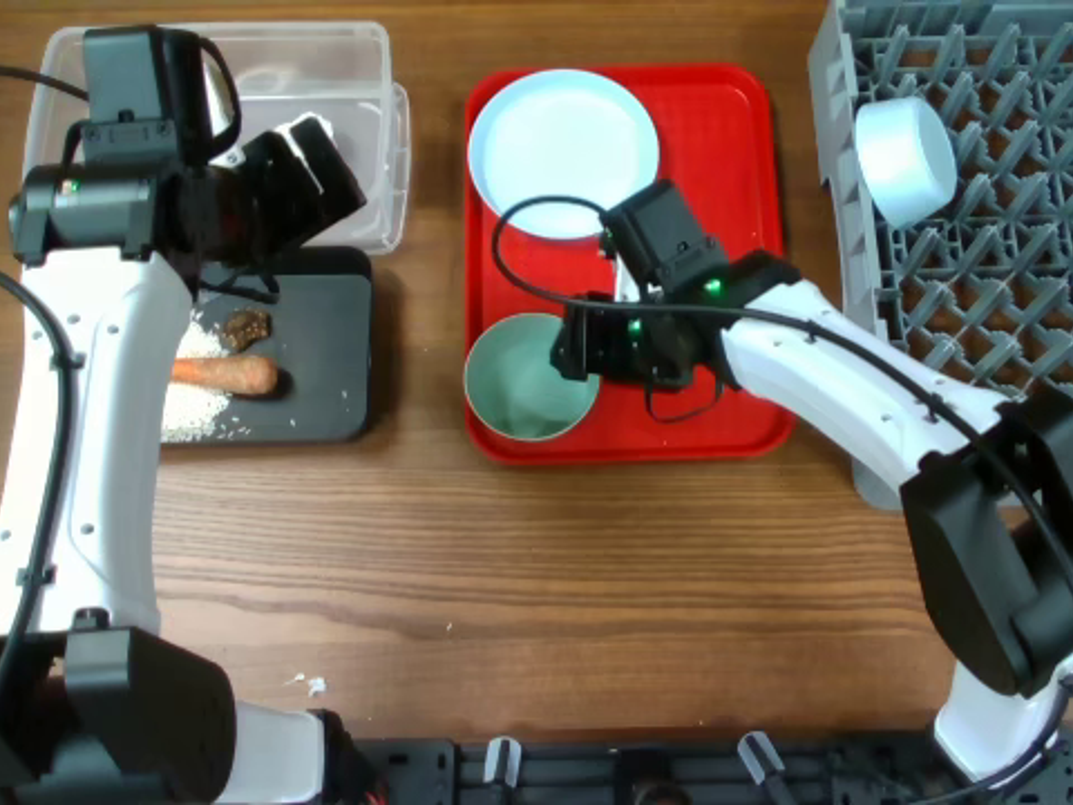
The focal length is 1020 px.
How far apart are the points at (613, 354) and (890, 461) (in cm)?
31.2
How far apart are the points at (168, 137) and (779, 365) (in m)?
0.353
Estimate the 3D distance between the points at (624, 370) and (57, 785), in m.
0.473
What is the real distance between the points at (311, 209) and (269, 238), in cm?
3.3
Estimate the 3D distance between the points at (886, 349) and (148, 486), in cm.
37.4
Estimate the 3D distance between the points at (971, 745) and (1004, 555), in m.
0.244
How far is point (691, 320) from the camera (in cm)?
65.1
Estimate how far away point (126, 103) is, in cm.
53.1
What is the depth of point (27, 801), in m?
0.439
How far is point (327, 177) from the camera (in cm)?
67.3
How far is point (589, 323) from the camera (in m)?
0.780
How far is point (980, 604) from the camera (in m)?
0.463
